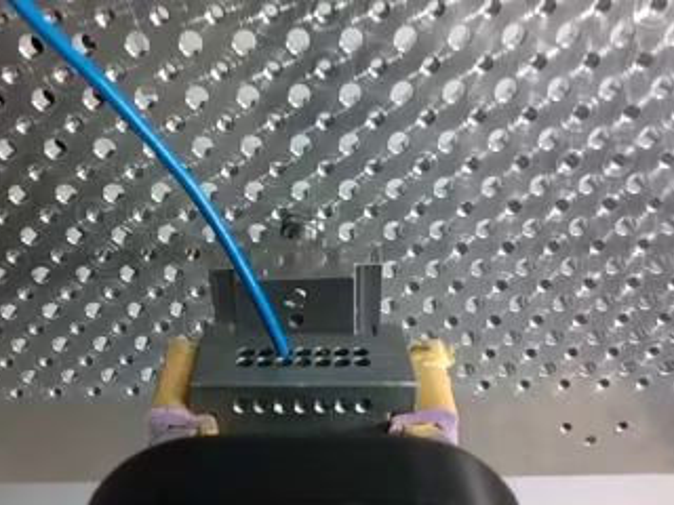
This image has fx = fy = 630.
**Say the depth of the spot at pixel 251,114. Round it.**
10 inches

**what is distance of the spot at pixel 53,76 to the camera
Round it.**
9 inches

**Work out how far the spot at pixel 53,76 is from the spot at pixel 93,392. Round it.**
6 inches

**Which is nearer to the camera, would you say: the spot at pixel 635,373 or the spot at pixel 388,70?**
The spot at pixel 388,70

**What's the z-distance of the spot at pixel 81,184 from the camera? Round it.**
10 inches

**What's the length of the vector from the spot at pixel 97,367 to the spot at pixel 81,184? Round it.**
4 inches

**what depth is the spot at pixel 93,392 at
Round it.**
13 inches

